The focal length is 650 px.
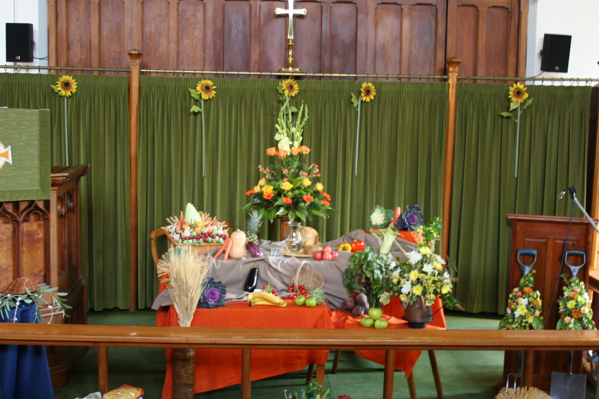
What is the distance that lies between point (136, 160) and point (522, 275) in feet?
12.2

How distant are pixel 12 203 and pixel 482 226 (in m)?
4.48

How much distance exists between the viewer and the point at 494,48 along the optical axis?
7.12 m

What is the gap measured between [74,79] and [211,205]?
1778 millimetres

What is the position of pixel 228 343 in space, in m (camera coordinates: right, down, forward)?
(-0.30, 0.60, 2.65)

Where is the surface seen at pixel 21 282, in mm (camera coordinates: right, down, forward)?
(-1523, 455, 3497)

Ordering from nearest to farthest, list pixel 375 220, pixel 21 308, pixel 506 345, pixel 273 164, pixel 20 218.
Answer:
pixel 506 345 → pixel 21 308 → pixel 20 218 → pixel 375 220 → pixel 273 164

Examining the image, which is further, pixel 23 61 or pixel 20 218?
pixel 23 61

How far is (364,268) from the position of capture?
4.07 meters

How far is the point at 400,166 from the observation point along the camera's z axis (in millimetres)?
6518

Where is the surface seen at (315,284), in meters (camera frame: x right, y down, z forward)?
(0.10, 0.57, 4.28)

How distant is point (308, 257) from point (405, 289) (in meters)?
1.03

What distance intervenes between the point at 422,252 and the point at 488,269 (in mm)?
3027

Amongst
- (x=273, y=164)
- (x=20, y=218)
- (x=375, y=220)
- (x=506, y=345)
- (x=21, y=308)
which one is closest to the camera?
(x=506, y=345)

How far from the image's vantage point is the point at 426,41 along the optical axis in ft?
23.2

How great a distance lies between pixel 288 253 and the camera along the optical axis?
473 centimetres

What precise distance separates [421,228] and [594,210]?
10.0ft

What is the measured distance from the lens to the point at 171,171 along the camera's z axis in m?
6.39

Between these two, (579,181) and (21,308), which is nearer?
(21,308)

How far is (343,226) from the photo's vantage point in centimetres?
661

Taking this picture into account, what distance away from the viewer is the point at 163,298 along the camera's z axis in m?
3.98

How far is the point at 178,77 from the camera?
6.32 metres

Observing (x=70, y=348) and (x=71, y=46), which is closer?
(x=70, y=348)
